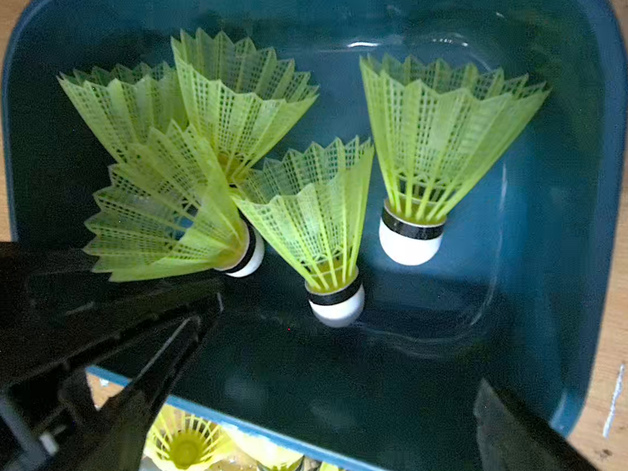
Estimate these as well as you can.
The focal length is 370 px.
Input: Destination is the tipped shuttlecock at (167,223). Moving the storage box at (592,213) there: closer to the camera or farther from the camera?
Output: Farther.
Input: Going by the photo, to move the tipped shuttlecock at (167,223) to where the storage box at (592,213) is, would you go right or left?
Output: Right.
Input: which way vertically in the image should the gripper go to move toward the storage box at (592,213), down or up?
Output: Up.
